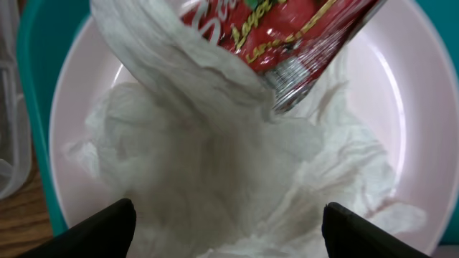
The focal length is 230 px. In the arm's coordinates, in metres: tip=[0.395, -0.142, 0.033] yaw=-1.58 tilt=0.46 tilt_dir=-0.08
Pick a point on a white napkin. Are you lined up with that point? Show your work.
White napkin: at (230, 172)
Going straight down, the gripper lands at: (226, 192)
Offset right in the image ≈ 0.002 m
Offset up in the image ≈ 0.011 m
Image right, in the arm's axes = (cos(yaw), sin(yaw)) = (cos(-1.58), sin(-1.58)) = (-0.009, -1.000)
Image up, in the arm's axes = (-sin(yaw), cos(yaw)) = (1.000, -0.009)
Move = offset right · image right + offset up · image up = 0.002 · (-0.009, -1.000) + 0.011 · (1.000, -0.009) = (0.011, -0.002) m
Goal = tip + move = (0.395, -0.142) + (0.011, -0.002) = (0.406, -0.144) m
Distance to move = √(0.011² + (-0.002)²) = 0.011 m
Lined up (within 0.02 m)? 0.011 < 0.02, so yes
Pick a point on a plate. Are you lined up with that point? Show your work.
Plate: at (402, 93)
Going straight down, the gripper lands at: (226, 192)
Offset right in the image ≈ 0.096 m
Offset up in the image ≈ 0.055 m
Image right, in the arm's axes = (cos(yaw), sin(yaw)) = (cos(-1.58), sin(-1.58)) = (-0.009, -1.000)
Image up, in the arm's axes = (-sin(yaw), cos(yaw)) = (1.000, -0.009)
Move = offset right · image right + offset up · image up = 0.096 · (-0.009, -1.000) + 0.055 · (1.000, -0.009) = (0.054, -0.096) m
Goal = tip + move = (0.395, -0.142) + (0.054, -0.096) = (0.449, -0.238) m
Distance to move = √(0.054² + (-0.096)²) = 0.110 m
Lined up (within 0.02 m)? 0.110 ≥ 0.02, so no
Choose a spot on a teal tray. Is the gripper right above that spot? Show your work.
Teal tray: at (53, 17)
Going straight down, the gripper lands at: (226, 192)
Offset right in the image ≈ -0.088 m
Offset up in the image ≈ 0.090 m
Image right, in the arm's axes = (cos(yaw), sin(yaw)) = (cos(-1.58), sin(-1.58)) = (-0.009, -1.000)
Image up, in the arm's axes = (-sin(yaw), cos(yaw)) = (1.000, -0.009)
Move = offset right · image right + offset up · image up = -0.088 · (-0.009, -1.000) + 0.090 · (1.000, -0.009) = (0.091, 0.087) m
Goal = tip + move = (0.395, -0.142) + (0.091, 0.087) = (0.486, -0.055) m
Distance to move = √(0.091² + 0.087²) = 0.126 m
Lined up (within 0.02 m)? 0.126 ≥ 0.02, so no
